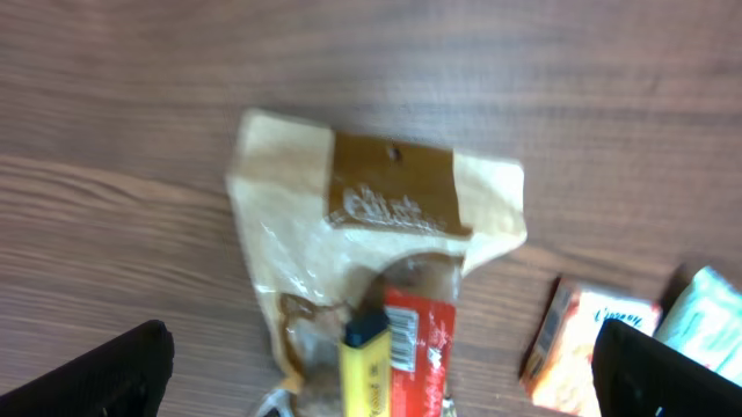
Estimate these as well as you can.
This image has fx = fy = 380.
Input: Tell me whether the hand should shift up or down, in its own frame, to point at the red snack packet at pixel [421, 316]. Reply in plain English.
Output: Move the gripper down.
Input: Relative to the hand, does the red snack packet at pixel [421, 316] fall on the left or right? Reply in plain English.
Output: The red snack packet at pixel [421, 316]? right.
